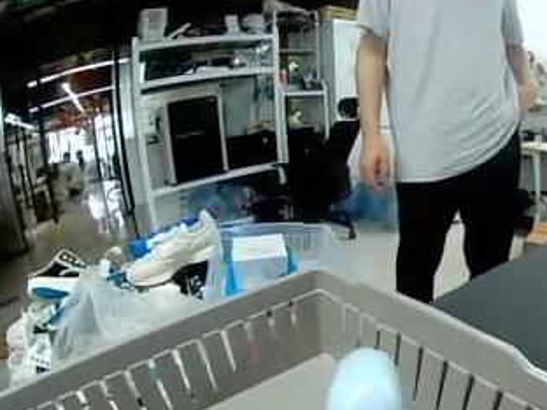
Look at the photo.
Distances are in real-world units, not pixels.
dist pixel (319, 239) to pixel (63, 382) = 62 centimetres.
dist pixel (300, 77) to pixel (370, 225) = 149 centimetres.
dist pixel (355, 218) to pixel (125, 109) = 236 centimetres.
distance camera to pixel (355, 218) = 324 centimetres.
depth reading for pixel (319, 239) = 78 centimetres.
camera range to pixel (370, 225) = 310 centimetres.
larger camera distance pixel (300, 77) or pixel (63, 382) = Pixel (300, 77).
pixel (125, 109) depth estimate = 317 centimetres.
